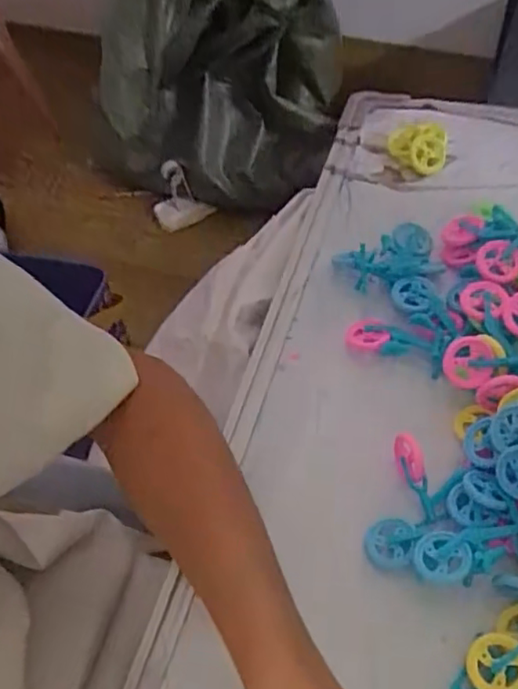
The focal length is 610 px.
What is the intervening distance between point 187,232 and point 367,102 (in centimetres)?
82.8

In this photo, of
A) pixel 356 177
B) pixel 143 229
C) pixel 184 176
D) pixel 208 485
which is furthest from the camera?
pixel 143 229

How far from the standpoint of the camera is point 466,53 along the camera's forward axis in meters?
1.173

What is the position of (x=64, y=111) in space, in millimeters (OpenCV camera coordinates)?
(-413, -493, 1476)

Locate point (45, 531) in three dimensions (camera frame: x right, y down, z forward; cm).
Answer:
(-15.9, 14.1, 46.0)

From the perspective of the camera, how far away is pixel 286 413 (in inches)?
15.73

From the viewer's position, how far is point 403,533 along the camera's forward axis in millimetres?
316

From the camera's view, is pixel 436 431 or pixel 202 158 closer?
pixel 436 431

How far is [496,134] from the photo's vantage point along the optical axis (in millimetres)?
525

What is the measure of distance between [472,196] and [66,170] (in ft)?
3.984

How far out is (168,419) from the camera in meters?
0.331

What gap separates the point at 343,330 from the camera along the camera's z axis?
412mm

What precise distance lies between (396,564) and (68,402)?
7.36 inches

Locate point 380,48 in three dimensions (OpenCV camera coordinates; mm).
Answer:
(231, -541, 1215)

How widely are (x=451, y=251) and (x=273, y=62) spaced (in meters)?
0.786

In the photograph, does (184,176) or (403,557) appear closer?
(403,557)

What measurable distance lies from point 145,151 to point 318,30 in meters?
0.402

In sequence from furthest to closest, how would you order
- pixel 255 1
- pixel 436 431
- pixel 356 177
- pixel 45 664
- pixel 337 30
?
pixel 337 30
pixel 255 1
pixel 356 177
pixel 45 664
pixel 436 431

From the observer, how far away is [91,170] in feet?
4.821

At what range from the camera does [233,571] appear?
0.848 ft

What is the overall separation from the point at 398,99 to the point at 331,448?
1.081 feet

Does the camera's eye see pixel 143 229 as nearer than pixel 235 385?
No

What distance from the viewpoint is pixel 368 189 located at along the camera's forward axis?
50.6 centimetres
